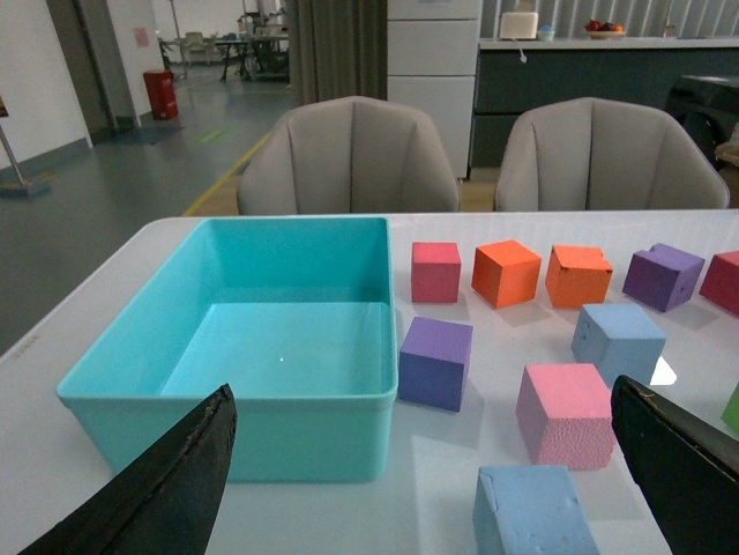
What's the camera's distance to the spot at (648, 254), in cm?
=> 57.4 cm
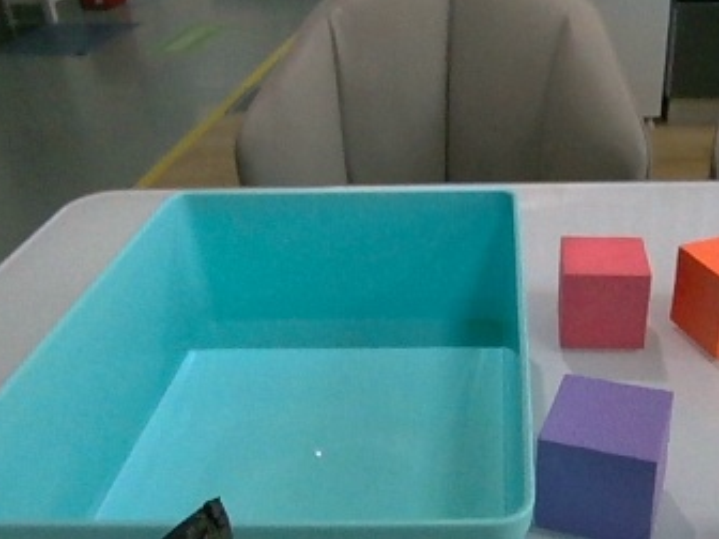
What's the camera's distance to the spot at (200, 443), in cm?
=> 52.7 cm
